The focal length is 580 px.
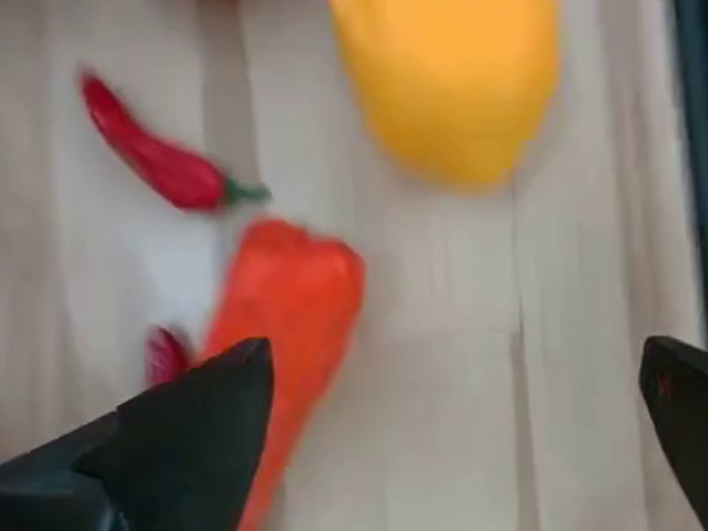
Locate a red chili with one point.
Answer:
[160,153]

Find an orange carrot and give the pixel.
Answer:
(283, 350)

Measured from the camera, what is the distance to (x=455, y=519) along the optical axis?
16.5cm

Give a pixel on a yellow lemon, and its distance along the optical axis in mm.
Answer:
(442,48), 122 mm

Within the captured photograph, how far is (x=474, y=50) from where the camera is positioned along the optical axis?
0.122m

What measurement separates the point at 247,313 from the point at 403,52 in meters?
0.070

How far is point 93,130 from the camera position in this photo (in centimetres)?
17.4

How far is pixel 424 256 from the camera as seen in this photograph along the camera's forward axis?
16.8 centimetres

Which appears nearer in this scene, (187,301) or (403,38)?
(403,38)

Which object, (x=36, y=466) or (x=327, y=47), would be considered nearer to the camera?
(x=36, y=466)

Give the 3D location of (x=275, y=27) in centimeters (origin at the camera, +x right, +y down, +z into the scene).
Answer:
(-2.3, -7.1, 17.3)

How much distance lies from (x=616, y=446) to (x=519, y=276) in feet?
0.191

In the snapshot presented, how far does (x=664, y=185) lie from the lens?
0.165m

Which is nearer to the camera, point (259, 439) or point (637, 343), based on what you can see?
point (259, 439)

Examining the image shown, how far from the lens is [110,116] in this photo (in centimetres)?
16.6

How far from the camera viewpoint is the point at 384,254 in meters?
0.169

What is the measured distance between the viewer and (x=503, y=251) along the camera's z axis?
0.167 m

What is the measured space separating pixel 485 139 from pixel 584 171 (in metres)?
0.050

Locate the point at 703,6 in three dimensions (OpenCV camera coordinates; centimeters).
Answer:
(10.7, -8.0, 16.6)
